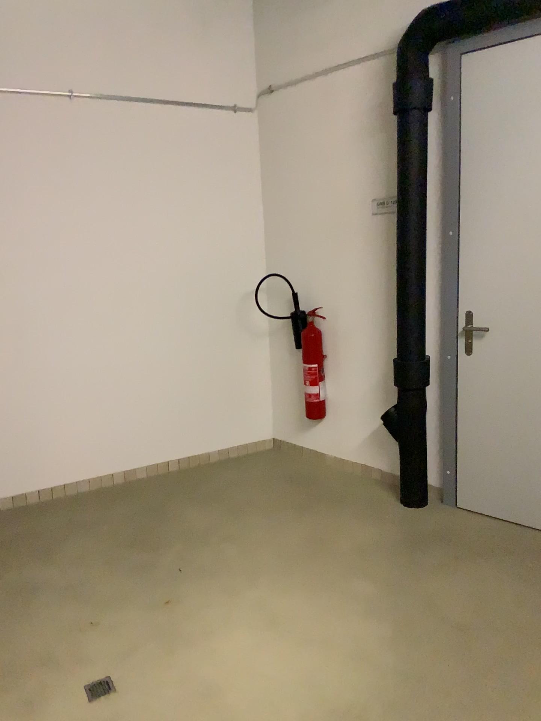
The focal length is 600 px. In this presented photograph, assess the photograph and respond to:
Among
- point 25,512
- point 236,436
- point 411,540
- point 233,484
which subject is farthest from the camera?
point 236,436

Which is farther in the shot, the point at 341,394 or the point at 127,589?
the point at 341,394

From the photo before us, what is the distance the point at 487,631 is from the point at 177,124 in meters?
3.23

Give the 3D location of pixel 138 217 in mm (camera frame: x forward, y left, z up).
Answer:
(3727, 817, 845)

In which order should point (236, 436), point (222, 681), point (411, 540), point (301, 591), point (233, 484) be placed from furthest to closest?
1. point (236, 436)
2. point (233, 484)
3. point (411, 540)
4. point (301, 591)
5. point (222, 681)

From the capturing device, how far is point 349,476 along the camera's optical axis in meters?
3.78

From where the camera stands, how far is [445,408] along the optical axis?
10.7 feet

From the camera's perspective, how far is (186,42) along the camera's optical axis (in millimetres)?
3721

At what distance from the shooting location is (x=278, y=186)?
156 inches

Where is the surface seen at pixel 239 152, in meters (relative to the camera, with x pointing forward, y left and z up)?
(4.02, 0.20, 1.35)

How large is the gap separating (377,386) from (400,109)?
157cm

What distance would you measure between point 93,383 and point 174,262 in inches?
36.6

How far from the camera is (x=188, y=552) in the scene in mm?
2963

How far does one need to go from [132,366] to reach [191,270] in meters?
0.74

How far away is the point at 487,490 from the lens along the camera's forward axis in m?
3.14

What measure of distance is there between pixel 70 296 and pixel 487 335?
2.38 meters

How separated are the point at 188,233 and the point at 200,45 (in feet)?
3.85

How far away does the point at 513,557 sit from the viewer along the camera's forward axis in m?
2.75

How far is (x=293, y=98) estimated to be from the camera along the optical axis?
3771mm

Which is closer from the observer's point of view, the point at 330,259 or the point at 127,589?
the point at 127,589

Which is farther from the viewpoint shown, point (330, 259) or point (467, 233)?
point (330, 259)

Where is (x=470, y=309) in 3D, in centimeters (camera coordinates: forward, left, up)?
(305, -103, 22)

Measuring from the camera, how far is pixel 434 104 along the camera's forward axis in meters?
2.91
